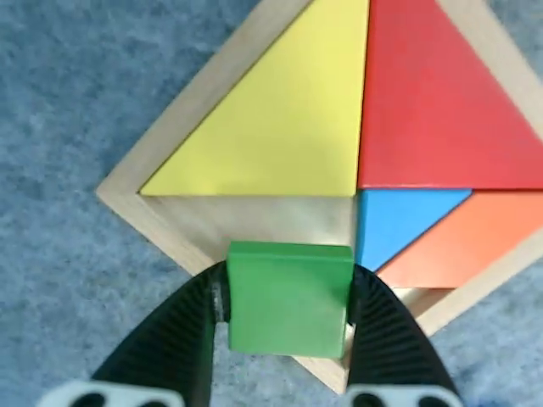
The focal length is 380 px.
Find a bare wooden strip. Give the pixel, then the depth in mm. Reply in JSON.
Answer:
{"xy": [247, 219], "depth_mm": 136}

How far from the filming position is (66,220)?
13.8cm

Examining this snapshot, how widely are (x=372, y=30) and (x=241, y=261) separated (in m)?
0.07

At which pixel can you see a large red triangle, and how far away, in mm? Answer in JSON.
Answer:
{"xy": [433, 111], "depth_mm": 113}

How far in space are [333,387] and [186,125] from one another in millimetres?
117

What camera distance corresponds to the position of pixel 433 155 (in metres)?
0.12

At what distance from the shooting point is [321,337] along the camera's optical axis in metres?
0.12

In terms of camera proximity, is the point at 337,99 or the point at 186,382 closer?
the point at 186,382

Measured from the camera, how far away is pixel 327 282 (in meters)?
0.11

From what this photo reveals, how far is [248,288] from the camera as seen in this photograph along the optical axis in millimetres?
113

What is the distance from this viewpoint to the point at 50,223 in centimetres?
13.8

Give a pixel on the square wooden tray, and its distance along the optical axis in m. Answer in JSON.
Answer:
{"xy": [128, 189], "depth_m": 0.126}

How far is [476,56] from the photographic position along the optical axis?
108mm

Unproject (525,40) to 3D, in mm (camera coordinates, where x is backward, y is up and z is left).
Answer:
(-116, 50, -74)

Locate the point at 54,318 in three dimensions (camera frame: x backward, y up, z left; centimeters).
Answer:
(-15.2, -4.5, 9.0)

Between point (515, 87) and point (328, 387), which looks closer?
point (515, 87)

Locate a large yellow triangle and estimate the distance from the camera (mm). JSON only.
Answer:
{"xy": [280, 127], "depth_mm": 116}

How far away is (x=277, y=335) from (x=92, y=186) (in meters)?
0.08

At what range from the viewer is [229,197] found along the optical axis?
0.434ft

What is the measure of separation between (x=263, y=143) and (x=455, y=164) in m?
0.06

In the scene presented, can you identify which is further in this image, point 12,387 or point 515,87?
point 12,387

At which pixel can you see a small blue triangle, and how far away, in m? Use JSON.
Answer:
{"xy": [394, 220], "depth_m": 0.125}
